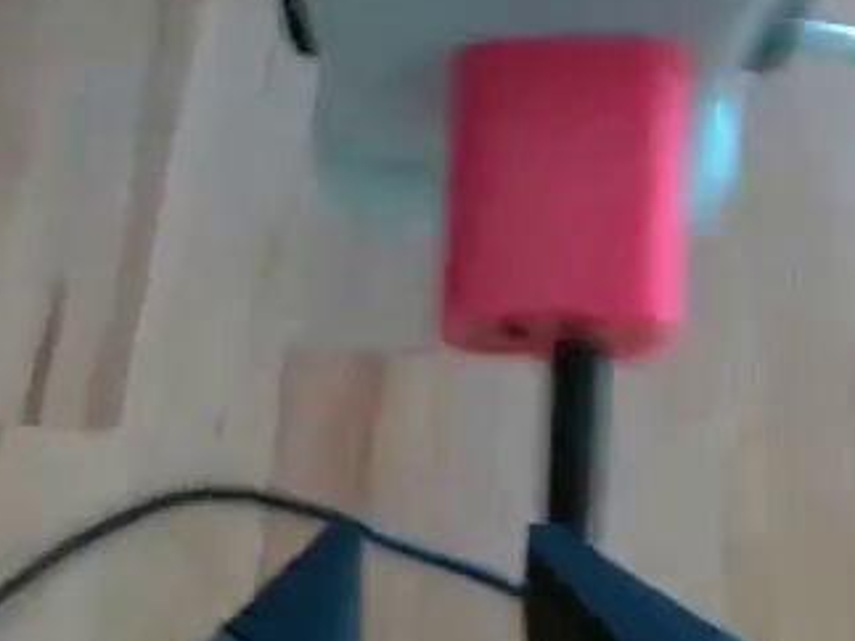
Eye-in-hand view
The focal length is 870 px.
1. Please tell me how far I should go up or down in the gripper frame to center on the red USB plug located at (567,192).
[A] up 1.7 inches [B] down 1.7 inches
A
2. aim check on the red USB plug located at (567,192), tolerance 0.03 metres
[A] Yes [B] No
B
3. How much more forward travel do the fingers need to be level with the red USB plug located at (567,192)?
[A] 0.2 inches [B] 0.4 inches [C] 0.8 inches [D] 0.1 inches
C
